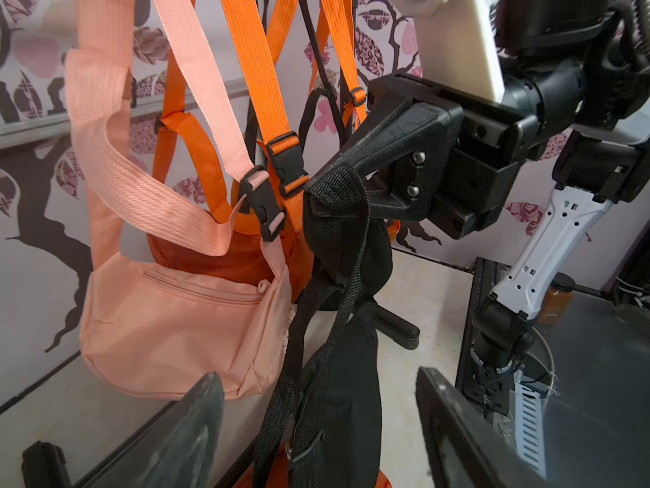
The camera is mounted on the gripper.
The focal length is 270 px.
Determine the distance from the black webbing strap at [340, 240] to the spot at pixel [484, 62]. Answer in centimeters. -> 10.7 cm
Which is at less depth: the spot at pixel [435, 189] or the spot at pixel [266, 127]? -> The spot at pixel [435, 189]
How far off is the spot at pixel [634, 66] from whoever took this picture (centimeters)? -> 18.0 cm
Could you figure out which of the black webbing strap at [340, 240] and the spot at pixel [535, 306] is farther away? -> The spot at pixel [535, 306]
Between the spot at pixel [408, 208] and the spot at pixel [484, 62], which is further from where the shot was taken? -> The spot at pixel [408, 208]
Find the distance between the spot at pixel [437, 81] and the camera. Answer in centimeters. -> 15.9 cm
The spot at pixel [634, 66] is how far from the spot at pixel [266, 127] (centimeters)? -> 28.8 cm
